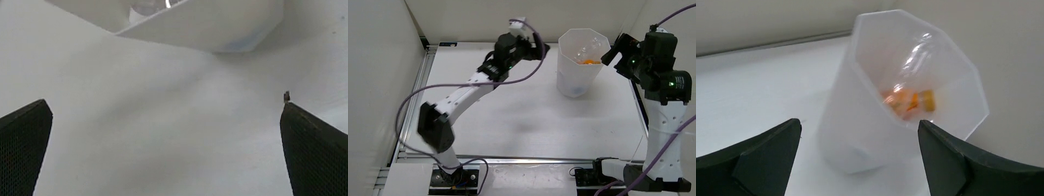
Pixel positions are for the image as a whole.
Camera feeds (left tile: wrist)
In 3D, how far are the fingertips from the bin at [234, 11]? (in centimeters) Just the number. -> 21.1
